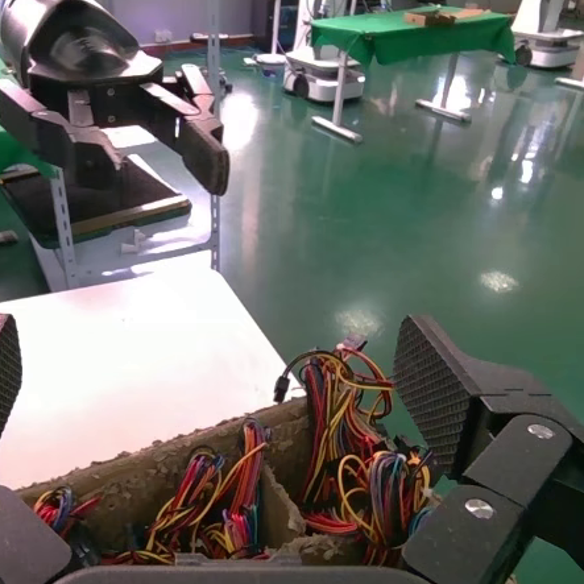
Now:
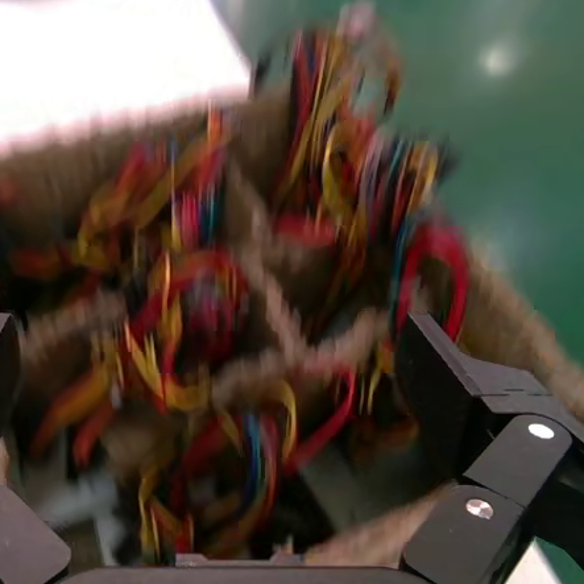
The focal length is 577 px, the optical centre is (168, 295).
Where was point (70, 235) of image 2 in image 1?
[139, 530]
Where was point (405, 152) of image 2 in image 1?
[401, 460]
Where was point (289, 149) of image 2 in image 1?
[311, 447]
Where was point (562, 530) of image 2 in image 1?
on the gripper
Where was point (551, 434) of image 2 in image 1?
on the gripper
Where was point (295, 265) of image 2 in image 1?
[328, 554]
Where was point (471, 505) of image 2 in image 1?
on the gripper
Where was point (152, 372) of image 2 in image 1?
out of view
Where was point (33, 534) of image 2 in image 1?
on the gripper
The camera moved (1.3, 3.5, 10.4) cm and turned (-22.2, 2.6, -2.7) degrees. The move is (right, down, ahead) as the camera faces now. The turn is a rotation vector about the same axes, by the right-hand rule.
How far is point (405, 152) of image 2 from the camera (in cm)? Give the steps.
In image 1: (401, 460)
Lens distortion: small
With the camera's turn undone = (401, 460) rotated by (22.2, -2.6, 2.7) degrees = (361, 241)
Disparity in y = 241 - 152 = 89 px
Pixels from centre = 241 - 295 = -54 px
Depth = (focal length * move down - pixels from centre * move ahead) / disparity = (577 * 3.5 - (-54) * 10.4) / 89 = (2019.5 - (-561.6)) / 89 = 2581.1 / 89 = 29.0 cm
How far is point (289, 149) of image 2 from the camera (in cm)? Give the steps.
In image 1: (311, 447)
Lens distortion: small
With the camera's turn undone = (311, 447) rotated by (22.2, -2.6, 2.7) degrees = (278, 225)
Disparity in y = 225 - 149 = 76 px
Pixels from centre = 225 - 295 = -70 px
Depth = (focal length * move down - pixels from centre * move ahead) / disparity = (577 * 3.5 - (-70) * 10.4) / 76 = (2019.5 - (-728)) / 76 = 2747.5 / 76 = 36.2 cm
